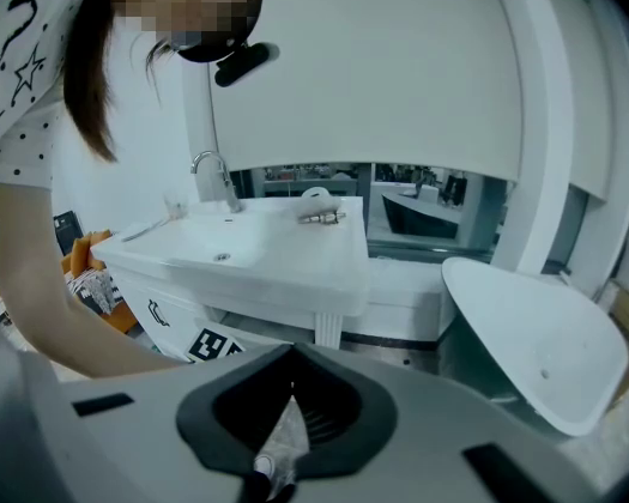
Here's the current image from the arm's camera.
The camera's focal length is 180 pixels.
Give the pixel coordinates of a thin black handle. Format: JSON
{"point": [156, 310]}
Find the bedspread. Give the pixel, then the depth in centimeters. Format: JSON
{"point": null, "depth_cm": null}
Give a pixel on the glossy rectangular sink, and its distance along the optical axis in centimeters. Format: JSON
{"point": [268, 261], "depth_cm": 38.3}
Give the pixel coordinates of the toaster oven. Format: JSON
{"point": null}
Give me the range from the camera to point (460, 206). In centimeters, please. Format: JSON
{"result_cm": 119.0}
Which of the two, point (363, 103) or point (230, 153), is further from the camera? Format: JSON
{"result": "point (230, 153)"}
